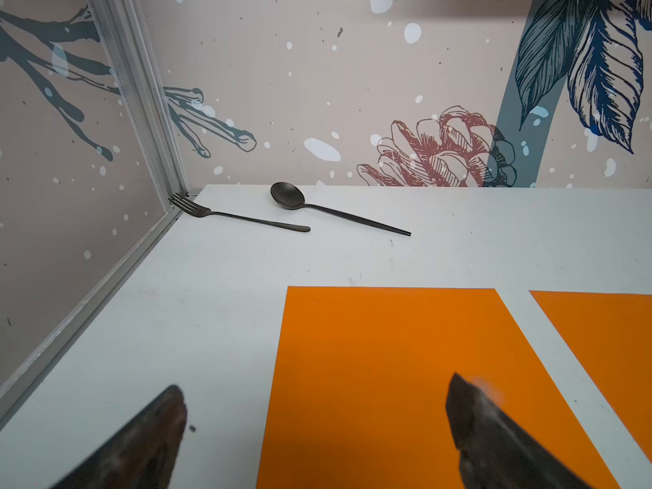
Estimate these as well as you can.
The distance between the camera and the point at [287, 214] comes out to 39 cm.
Straight-line distance, the point at [448, 466] to the point at [621, 272]: 29 cm.
The point at [418, 433] sits 18 cm from the camera.
The camera sees the point at [202, 82] at a depth of 41 cm.
Along the depth axis, the point at [342, 78] lies beyond the point at [448, 466] by 24 cm.
The point at [287, 214] and the point at [433, 394] are 27 cm apart.
The point at [621, 272] appears at a camera distance of 30 cm.
From the lens, the point at [433, 394] is about 20 cm away.
